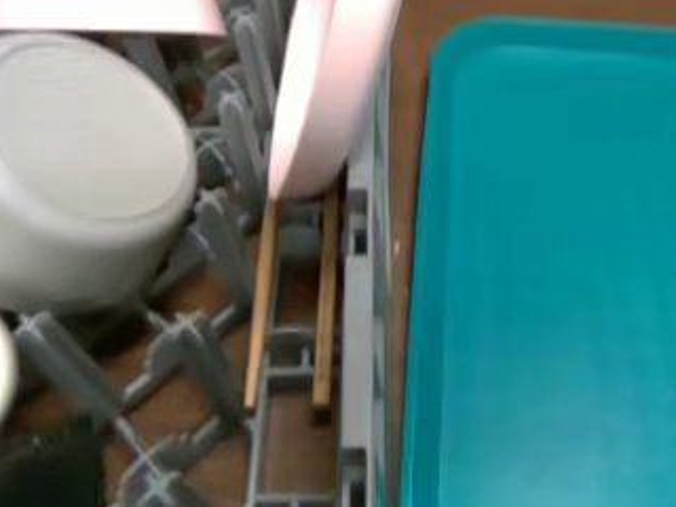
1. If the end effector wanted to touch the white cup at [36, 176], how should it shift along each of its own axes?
left 140 millimeters / down 23 millimeters / forward 149 millimeters
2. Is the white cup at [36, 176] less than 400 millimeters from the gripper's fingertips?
yep
